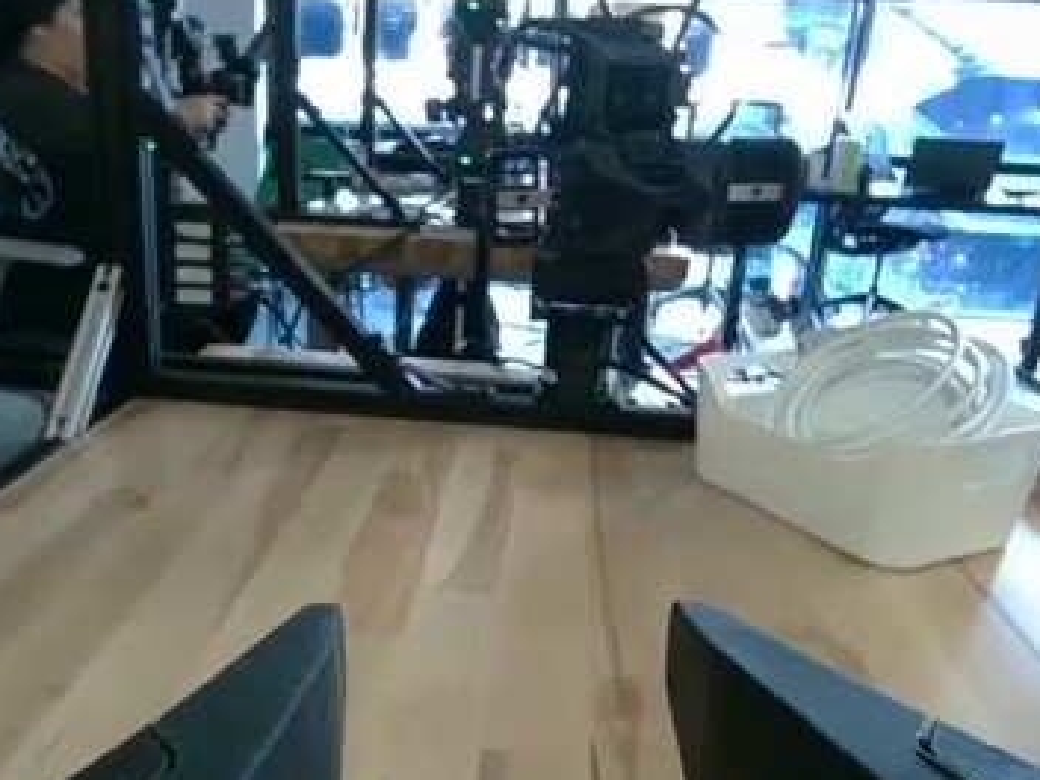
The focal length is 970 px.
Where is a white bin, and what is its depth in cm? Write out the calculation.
Pixel: (878, 435)
Endpoints: (699, 429), (1027, 503)
Size in the image = sqrt((1027 - 699)**2 + (503 - 429)**2) = 336 px
Physical size ~ 20.0 cm
Distance = focal length * physical size / size in the image = 970 * 20.0 / 336 = 57.7 cm
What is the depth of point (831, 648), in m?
0.474
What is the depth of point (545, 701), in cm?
42.1
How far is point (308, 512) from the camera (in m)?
0.593
